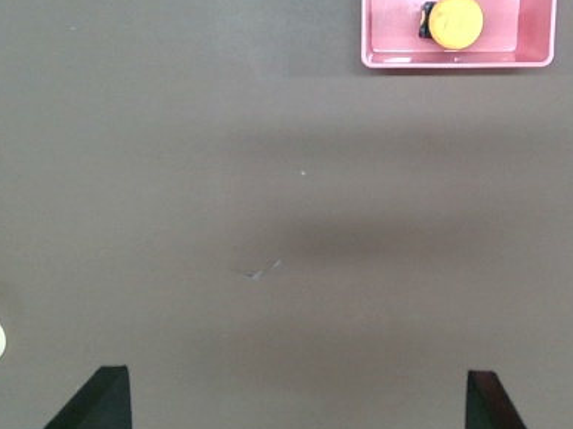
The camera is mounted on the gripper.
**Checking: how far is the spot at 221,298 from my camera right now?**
56.8 centimetres

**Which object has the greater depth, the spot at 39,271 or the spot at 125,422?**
The spot at 39,271

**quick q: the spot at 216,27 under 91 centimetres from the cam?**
Yes

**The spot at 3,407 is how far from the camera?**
63.2 centimetres

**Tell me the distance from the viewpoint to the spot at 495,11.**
46.2 centimetres

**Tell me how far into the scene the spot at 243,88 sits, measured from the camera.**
50.6 centimetres

